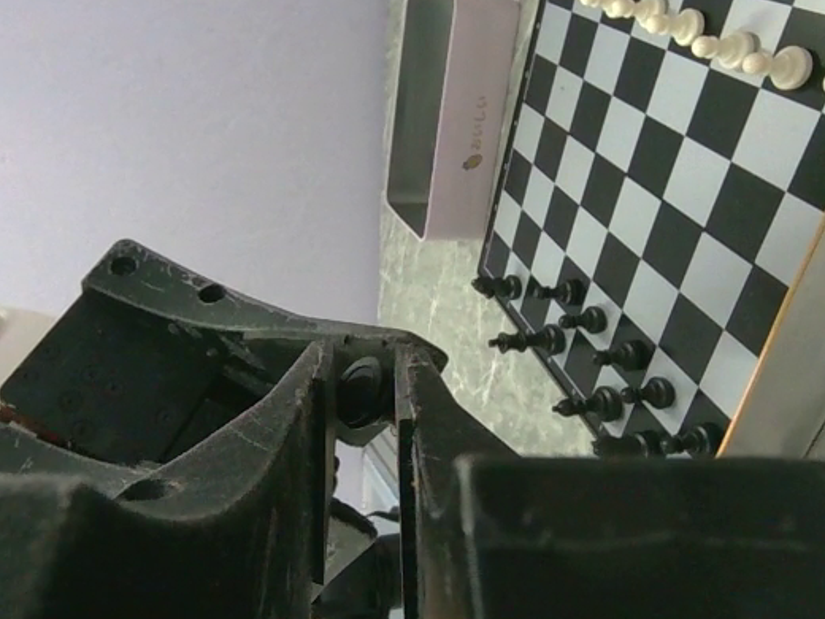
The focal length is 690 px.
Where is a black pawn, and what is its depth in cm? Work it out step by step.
Pixel: (627, 354)
Edges: (594, 355), (651, 355)
Span in the image = 651 - 594 = 57 px
True span: about 2.8 cm
Distance from the camera = focal length * true span / span in the image = 690 * 2.8 / 57 = 33.9 cm
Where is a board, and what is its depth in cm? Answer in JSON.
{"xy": [675, 164], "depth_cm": 32.5}
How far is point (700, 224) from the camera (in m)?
0.309
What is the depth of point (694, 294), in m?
0.314
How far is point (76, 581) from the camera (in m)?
0.035
